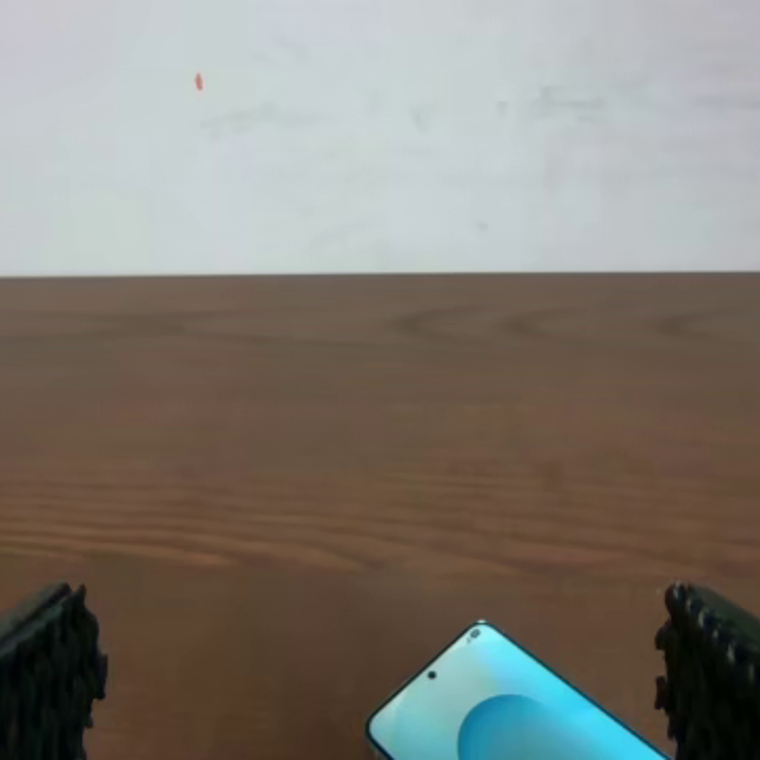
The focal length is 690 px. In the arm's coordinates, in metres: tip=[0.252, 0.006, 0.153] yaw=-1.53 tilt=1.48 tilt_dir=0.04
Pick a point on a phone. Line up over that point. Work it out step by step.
Phone: at (486, 706)
Where the gripper would land: below the picture
Error right in the picture ≈ 0.032 m
Error up in the picture ≈ 0.089 m
Picture right, in the arm's axes = (cos(yaw), sin(yaw)) = (cos(-1.53), sin(-1.53)) = (0.041, -0.999)
Picture up, in the arm's axes = (-sin(yaw), cos(yaw)) = (0.999, 0.041)
Move = error right × picture right + error up × picture up = 0.032 × (0.041, -0.999) + 0.089 × (0.999, 0.041) = (0.090, -0.028) m
Goal = tip + move = (0.252, 0.006) + (0.090, -0.028) = (0.342, -0.022) m
Distance to move = √(0.090² + (-0.028)²) = 0.094 m
Lined up to begin with (within 0.02 m)? 0.094 ≥ 0.02, so no
